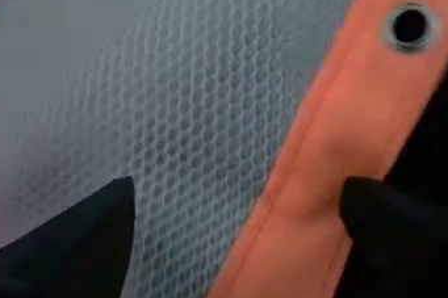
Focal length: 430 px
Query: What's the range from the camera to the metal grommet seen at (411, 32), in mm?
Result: 105 millimeters.
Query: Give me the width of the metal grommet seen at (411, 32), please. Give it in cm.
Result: 1.2 centimeters.
